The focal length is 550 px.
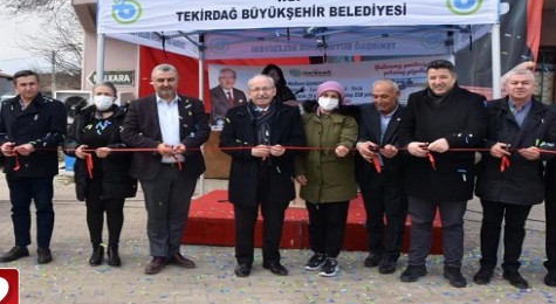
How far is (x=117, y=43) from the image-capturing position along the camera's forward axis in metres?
11.9

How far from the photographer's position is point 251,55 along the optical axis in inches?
285

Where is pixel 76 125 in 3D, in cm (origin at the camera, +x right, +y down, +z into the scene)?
(-167, -22, 442)

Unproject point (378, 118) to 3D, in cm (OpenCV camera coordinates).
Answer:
(81, -27, 444)

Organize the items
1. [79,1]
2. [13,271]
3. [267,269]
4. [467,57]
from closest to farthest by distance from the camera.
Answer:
1. [13,271]
2. [267,269]
3. [467,57]
4. [79,1]

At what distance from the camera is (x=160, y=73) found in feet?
13.8

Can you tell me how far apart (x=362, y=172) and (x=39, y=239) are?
9.42ft

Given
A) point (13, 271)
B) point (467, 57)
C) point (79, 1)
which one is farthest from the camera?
point (79, 1)

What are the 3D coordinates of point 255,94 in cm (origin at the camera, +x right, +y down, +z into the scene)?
(-17, -45, 419)

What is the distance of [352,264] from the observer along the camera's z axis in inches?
188

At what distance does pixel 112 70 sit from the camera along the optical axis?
11.9 meters

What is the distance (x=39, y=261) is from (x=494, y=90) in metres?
4.26

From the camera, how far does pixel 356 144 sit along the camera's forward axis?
14.0 feet

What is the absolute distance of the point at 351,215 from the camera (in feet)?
17.8

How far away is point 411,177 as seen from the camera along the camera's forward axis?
4.23m

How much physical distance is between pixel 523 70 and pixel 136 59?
9.32m

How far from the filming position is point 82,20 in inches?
464

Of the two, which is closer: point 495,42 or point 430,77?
point 430,77

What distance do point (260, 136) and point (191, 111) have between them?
0.62 metres

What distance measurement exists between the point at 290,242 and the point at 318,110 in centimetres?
141

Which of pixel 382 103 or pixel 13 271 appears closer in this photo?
pixel 13 271

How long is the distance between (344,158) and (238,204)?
0.92 meters

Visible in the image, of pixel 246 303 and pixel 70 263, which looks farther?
pixel 70 263
